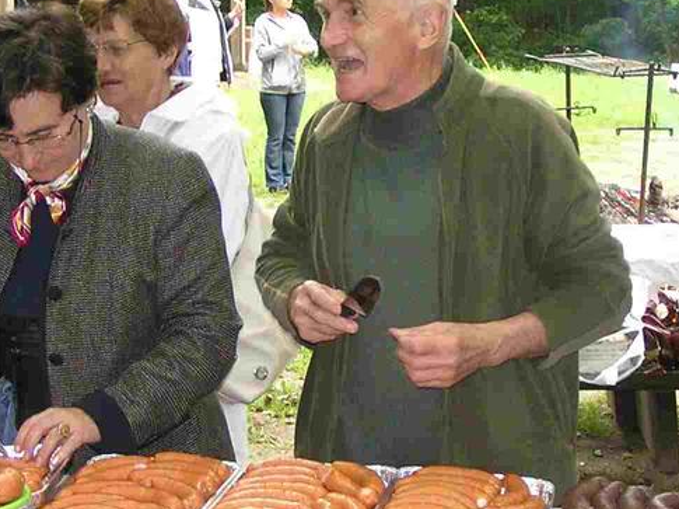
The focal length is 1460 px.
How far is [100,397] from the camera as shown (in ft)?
10.8

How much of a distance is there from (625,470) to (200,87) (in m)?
3.31

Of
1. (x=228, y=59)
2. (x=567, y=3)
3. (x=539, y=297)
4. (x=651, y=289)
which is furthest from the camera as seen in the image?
(x=567, y=3)

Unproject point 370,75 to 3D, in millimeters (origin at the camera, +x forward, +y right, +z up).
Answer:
(3412, 73, 416)

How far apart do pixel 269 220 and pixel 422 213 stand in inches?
60.8

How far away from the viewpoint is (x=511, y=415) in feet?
11.7

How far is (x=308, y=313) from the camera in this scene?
332cm

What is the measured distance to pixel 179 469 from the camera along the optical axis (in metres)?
3.15

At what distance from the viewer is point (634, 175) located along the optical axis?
1576cm

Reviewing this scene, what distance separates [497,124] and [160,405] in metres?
1.05

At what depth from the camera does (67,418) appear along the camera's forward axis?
3174 mm

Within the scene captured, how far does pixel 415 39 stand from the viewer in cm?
343

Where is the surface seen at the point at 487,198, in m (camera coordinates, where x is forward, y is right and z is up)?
(3.51, 0.36, 0.14)

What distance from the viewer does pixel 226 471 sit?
321 cm

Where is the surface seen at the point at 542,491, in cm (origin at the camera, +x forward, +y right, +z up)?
(305, 43, -50)

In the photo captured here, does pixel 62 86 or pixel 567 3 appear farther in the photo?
pixel 567 3

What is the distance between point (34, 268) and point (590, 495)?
4.76 ft

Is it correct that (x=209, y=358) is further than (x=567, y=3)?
No

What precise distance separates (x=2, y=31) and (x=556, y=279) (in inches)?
56.1

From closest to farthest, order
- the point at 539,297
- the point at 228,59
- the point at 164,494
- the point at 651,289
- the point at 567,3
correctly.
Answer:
1. the point at 164,494
2. the point at 539,297
3. the point at 651,289
4. the point at 228,59
5. the point at 567,3

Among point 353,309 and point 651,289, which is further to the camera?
point 651,289

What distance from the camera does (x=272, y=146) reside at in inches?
554

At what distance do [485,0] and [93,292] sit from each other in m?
40.5
